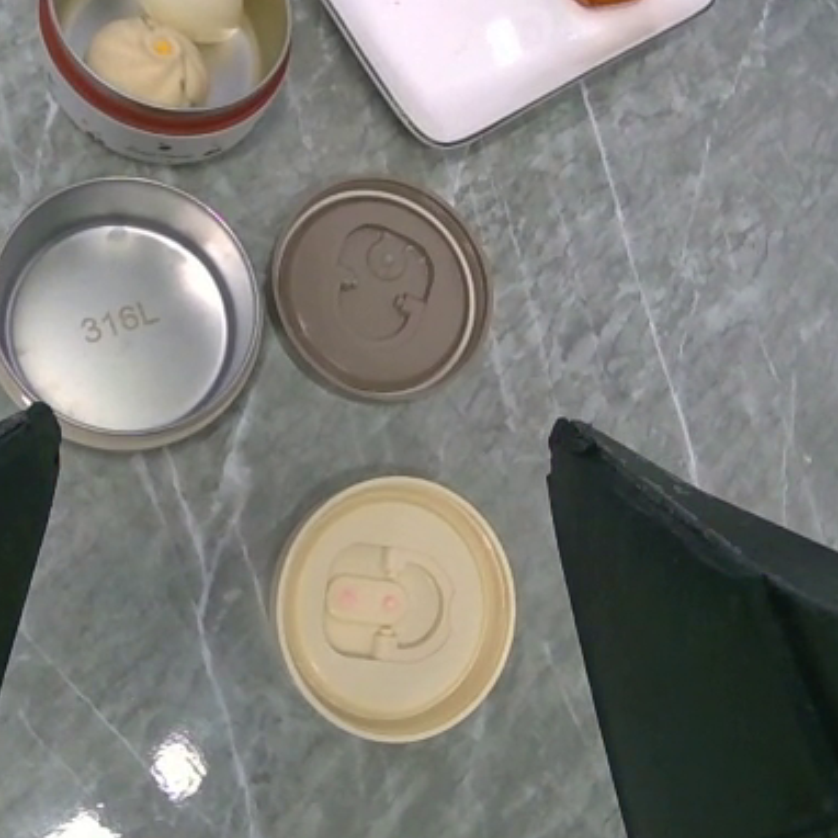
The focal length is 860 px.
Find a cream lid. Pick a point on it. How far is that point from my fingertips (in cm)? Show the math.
Where the fingertips would meet: pixel (300, 434), depth ≈ 14.9 cm
Cream lid: pixel (393, 591), depth ≈ 40.6 cm
Forward = object depth − fingertip depth = 40.6 − 14.9 = 25.7 cm
Right of the fingertips ≈ 3.4 cm
Down from the fingertips ≈ 10.5 cm
Straight-line distance = √(forward² + right² + down²) = √(25.7² + 3.4² + 10.5²) = 28.0 cm
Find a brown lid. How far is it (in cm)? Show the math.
Pixel: (378, 277)
Opposite edges: (329, 188), (429, 388)
Apparent span = √((429 − 329)² + (388 − 188)²) = 224 px
Real span ≈ 11.4 cm
Depth = focal length × real span / apparent span = 860 × 11.4 / 224 = 43.8 cm
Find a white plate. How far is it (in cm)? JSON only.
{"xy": [466, 36], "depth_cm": 48.7}
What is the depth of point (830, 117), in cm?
57.9
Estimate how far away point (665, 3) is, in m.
0.530
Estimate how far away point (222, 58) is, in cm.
43.7
